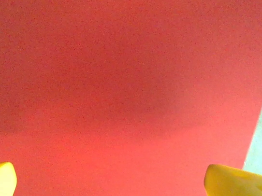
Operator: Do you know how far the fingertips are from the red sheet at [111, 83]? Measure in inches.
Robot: 1.9 inches
